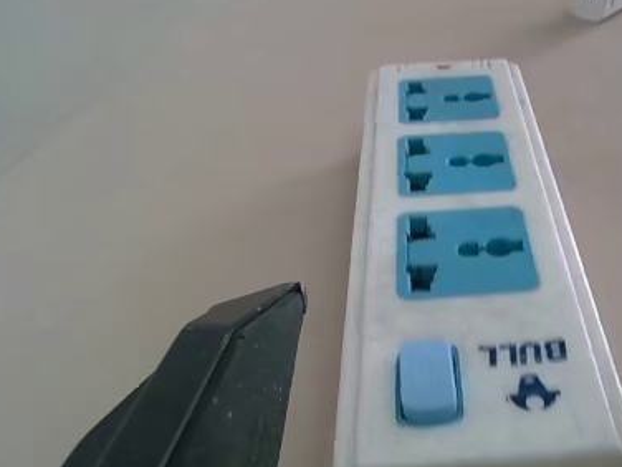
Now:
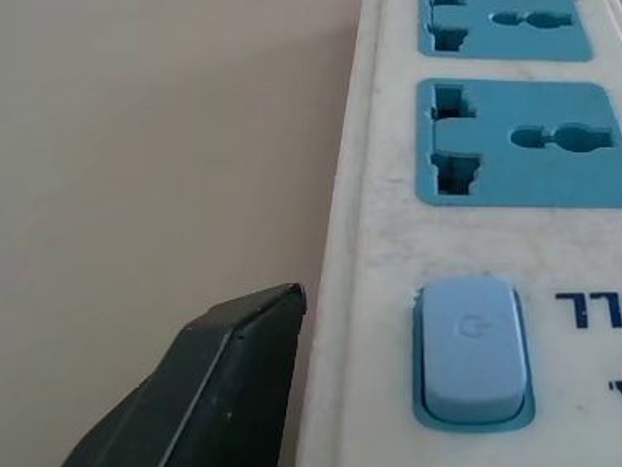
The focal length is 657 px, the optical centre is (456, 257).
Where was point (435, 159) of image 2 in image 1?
[409, 269]
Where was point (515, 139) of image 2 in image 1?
[460, 251]
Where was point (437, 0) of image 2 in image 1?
[411, 152]
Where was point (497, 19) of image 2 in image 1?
[451, 162]
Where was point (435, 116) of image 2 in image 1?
[409, 239]
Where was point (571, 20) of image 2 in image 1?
[503, 158]
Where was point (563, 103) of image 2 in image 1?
[491, 220]
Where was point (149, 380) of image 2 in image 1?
on the gripper
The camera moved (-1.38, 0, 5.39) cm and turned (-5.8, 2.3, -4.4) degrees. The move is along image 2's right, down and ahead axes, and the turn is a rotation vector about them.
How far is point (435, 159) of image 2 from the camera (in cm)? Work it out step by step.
Match in image 1: (409, 269)
Lens distortion: small
Corrected for the turn = (409, 269) rotated by (5.8, -2.3, 4.4) degrees = (384, 198)
Shift in x = 384 − 435 = -51 px
Pixels from centre = 384 − 456 = -72 px
Depth = (focal length × move right − pixels from centre × move ahead) ÷ shift = (657 × (-1.38) − (-72) × 5.39) ÷ (-51) = (-906.66 − (-388.08)) ÷ (-51) = -518.58 ÷ (-51) = 10.2 cm
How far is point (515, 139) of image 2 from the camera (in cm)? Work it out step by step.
Match in image 1: (460, 251)
Lens distortion: small
Corrected for the turn = (460, 251) rotated by (5.8, -2.3, 4.4) degrees = (437, 184)
Shift in x = 437 − 515 = -78 px
Pixels from centre = 437 − 456 = -19 px
Depth = (focal length × move right − pixels from centre × move ahead) ÷ shift = (657 × (-1.38) − (-19) × 5.39) ÷ (-78) = (-906.66 − (-102.41)) ÷ (-78) = -804.25 ÷ (-78) = 10.3 cm
